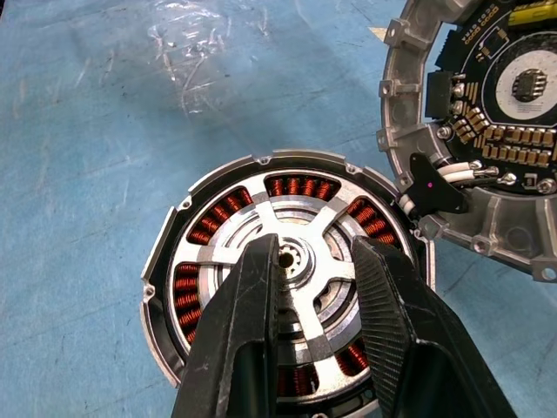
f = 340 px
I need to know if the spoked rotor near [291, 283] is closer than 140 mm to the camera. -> Yes.
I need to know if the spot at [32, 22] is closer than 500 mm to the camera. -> Yes.
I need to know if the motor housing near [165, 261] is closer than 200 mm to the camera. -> Yes.
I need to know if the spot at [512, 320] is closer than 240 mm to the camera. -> Yes.
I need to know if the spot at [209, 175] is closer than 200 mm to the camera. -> Yes.
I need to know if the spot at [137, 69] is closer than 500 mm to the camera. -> Yes.
